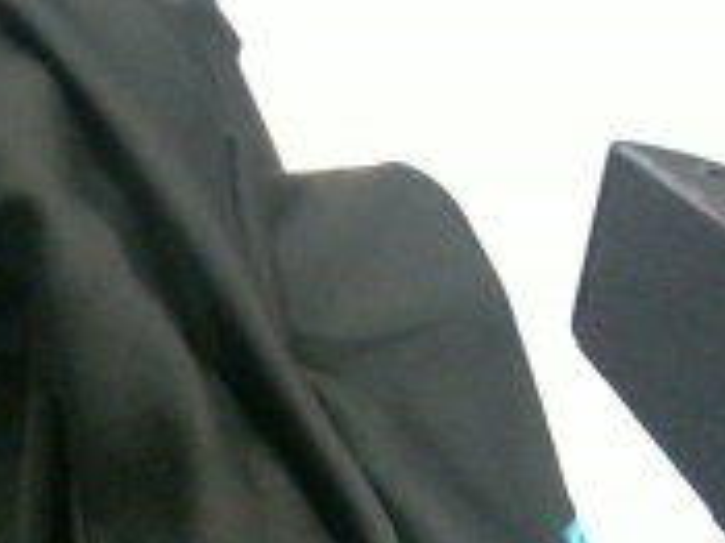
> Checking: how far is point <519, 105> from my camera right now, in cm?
31.7
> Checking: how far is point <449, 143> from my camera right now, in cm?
29.2
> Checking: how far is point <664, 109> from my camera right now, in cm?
34.9
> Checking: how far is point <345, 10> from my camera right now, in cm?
31.1
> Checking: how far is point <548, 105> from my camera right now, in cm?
32.3
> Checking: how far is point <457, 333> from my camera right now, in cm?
16.3
